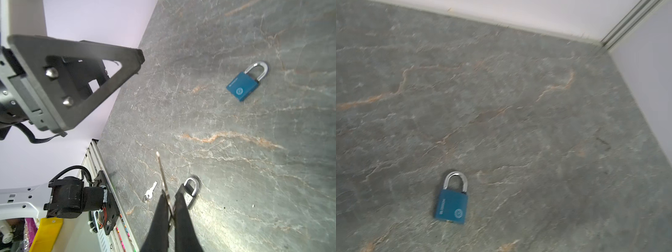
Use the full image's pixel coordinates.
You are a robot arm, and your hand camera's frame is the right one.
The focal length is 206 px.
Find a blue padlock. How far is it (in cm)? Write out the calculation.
Location: (452, 204)
Endpoints: (449, 221), (458, 171)
Span in pixels = √((458 - 449)² + (221 - 171)²) = 51 px
Physical span ≈ 6.4 cm
Distance from the camera = focal length · physical span / span in pixels = 206 · 6.4 / 51 = 25.9 cm
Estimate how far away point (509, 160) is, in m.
0.332
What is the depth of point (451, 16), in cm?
40.5
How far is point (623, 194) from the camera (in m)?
0.413
